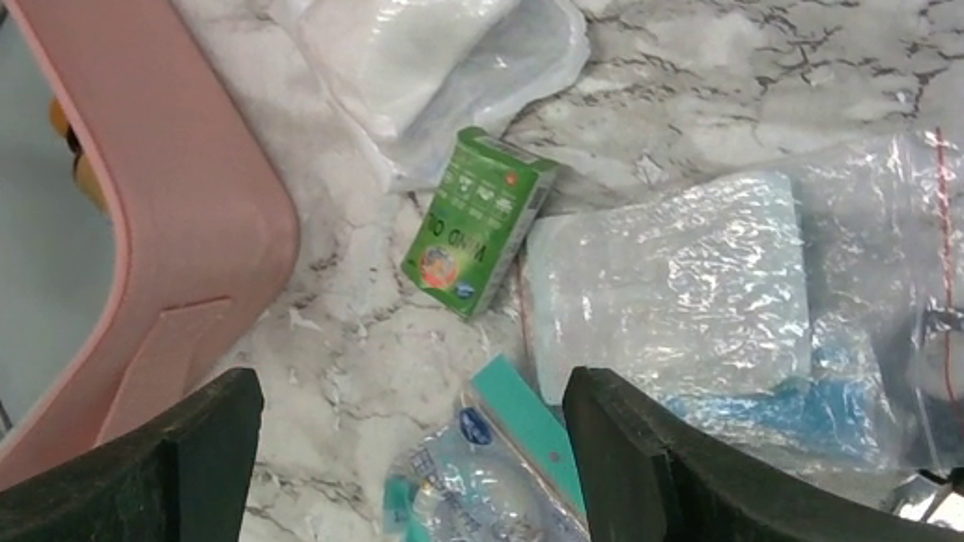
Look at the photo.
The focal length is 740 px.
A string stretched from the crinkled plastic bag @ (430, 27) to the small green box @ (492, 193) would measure 59 mm.
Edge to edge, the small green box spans 34 mm.
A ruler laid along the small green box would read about 57 mm.
